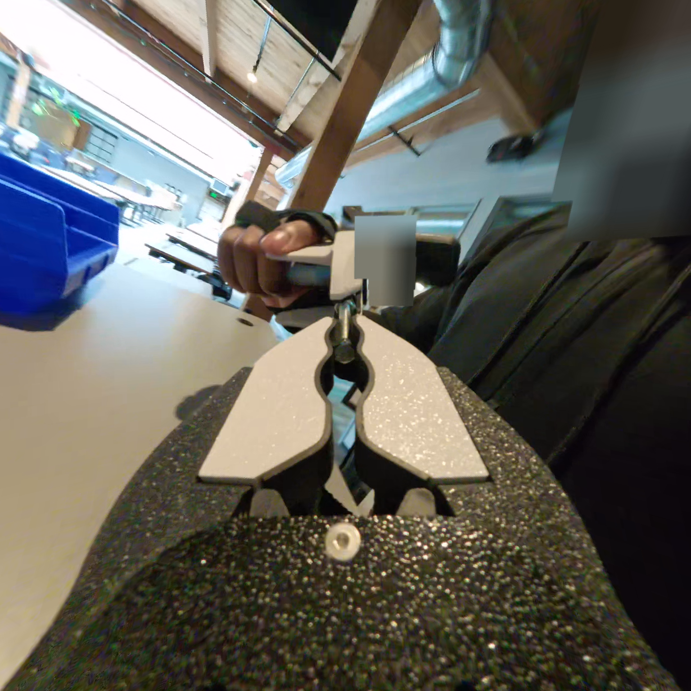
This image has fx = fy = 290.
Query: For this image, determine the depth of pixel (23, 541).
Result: roughly 0.12 m
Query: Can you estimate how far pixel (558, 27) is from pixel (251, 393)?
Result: roughly 2.97 m
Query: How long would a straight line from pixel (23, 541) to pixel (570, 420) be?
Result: roughly 0.30 m
